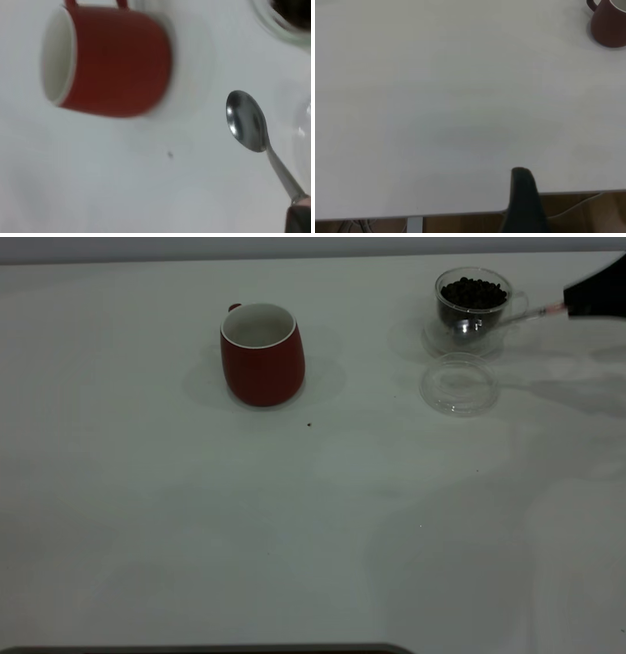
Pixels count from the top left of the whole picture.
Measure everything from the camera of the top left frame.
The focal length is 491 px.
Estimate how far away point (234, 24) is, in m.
0.34
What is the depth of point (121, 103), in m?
0.39
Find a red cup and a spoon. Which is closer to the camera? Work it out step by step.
Red cup: pixel (108, 58), depth ~ 36.6 cm
Spoon: pixel (247, 121), depth ~ 20.1 cm
Comparison: 20.1 < 36.6
Answer: spoon
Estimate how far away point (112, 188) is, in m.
0.48
